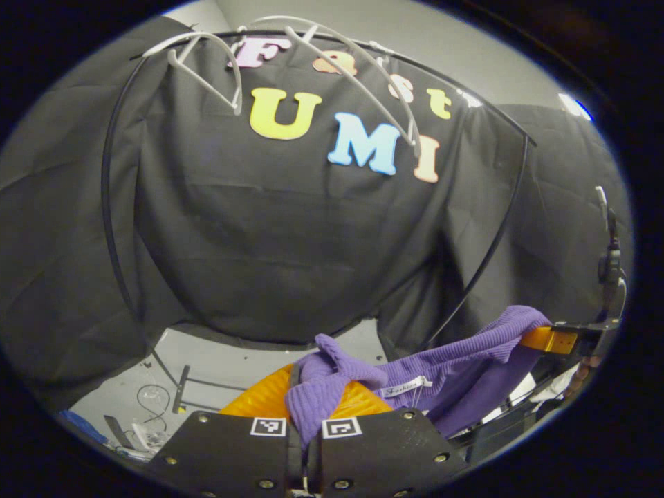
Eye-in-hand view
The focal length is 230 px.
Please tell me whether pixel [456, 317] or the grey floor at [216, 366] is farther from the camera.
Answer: pixel [456, 317]
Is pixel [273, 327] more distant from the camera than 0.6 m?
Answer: yes
